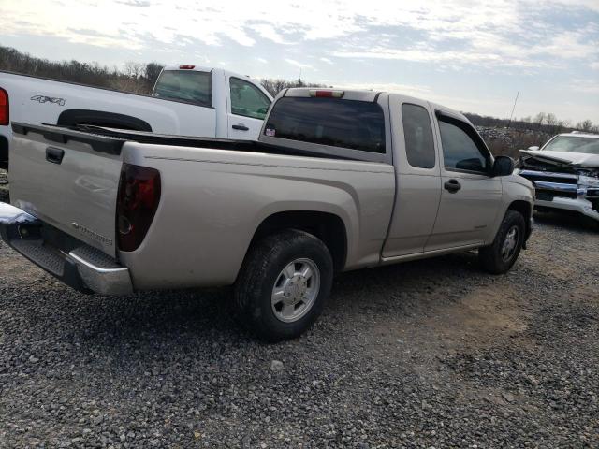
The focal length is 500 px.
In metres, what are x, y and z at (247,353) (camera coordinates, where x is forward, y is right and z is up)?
(3.30, -0.34, -0.85)

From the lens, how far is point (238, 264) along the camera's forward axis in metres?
3.12

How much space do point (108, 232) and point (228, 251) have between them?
2.27 ft

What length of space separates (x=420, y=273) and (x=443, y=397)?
2.67 m

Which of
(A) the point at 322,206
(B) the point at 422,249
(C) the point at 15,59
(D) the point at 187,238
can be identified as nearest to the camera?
(D) the point at 187,238

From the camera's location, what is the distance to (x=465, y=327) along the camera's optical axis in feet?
13.9

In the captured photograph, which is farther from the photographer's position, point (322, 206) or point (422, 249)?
point (422, 249)

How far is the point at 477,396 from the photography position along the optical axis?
3.15m

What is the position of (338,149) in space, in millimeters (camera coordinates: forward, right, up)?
(4320, 335, 650)

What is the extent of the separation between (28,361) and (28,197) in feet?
3.98

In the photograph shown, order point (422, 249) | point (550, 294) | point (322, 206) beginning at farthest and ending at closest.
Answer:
point (550, 294)
point (422, 249)
point (322, 206)

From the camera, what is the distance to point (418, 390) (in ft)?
10.2

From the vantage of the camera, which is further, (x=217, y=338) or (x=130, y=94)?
(x=130, y=94)

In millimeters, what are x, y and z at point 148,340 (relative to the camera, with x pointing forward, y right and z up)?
(3305, -998, -769)

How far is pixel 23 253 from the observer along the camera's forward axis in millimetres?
3293

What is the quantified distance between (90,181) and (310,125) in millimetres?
2261

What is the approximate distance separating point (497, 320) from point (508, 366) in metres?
0.97

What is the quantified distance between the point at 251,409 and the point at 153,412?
51 centimetres

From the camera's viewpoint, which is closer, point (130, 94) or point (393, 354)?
point (393, 354)

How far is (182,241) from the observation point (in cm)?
281

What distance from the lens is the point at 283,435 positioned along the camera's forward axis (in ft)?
8.34

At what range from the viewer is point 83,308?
370 cm

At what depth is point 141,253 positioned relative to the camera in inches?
107
